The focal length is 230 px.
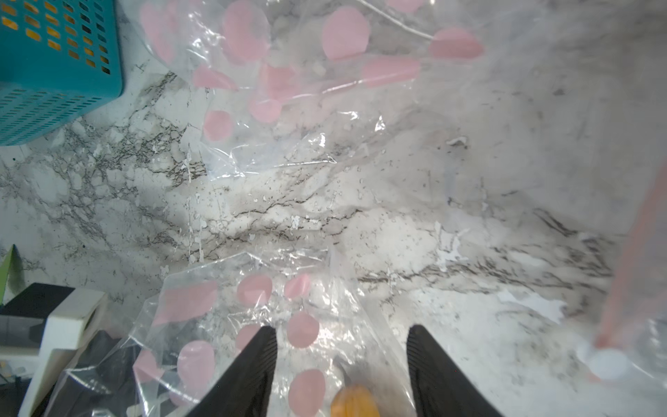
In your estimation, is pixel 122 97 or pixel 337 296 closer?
pixel 337 296

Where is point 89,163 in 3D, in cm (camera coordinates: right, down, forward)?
(-32.2, -5.4, 30.5)

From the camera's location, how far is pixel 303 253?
19.4 cm

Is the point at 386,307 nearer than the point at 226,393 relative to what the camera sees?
No

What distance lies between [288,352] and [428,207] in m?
0.165

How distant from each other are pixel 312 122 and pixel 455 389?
0.170 meters

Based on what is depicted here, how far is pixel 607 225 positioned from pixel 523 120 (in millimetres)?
68

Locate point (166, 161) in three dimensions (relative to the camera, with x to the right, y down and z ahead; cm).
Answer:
(-18.0, -4.6, 25.0)

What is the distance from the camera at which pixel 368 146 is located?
0.555 feet

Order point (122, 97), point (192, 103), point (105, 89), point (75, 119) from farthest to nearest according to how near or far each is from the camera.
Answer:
point (75, 119)
point (122, 97)
point (105, 89)
point (192, 103)

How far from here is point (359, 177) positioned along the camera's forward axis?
0.173 m

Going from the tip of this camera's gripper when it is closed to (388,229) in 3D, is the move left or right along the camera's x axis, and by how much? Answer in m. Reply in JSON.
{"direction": "right", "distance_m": 0.038}

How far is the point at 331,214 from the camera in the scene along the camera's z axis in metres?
0.183

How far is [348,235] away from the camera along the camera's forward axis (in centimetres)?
17.9

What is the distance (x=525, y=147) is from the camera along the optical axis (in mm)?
136

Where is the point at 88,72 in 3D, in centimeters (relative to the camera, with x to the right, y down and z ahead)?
(-24.8, -12.6, 23.3)

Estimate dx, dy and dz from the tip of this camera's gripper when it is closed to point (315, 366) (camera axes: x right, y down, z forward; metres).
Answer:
(-0.017, 0.074, 0.101)

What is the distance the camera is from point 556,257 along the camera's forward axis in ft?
0.438

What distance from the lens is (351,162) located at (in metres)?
0.174

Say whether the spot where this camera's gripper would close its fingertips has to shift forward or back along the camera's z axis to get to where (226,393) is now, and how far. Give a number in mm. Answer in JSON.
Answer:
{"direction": "back", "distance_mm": 32}

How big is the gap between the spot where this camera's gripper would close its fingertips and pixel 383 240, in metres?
0.086

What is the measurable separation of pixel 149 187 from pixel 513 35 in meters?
0.347

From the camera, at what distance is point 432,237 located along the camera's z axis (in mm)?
157

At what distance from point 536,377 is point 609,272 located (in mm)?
69

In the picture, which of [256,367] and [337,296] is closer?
[256,367]

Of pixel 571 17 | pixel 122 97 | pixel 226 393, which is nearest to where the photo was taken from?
pixel 226 393

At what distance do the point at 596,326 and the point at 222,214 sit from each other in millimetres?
276
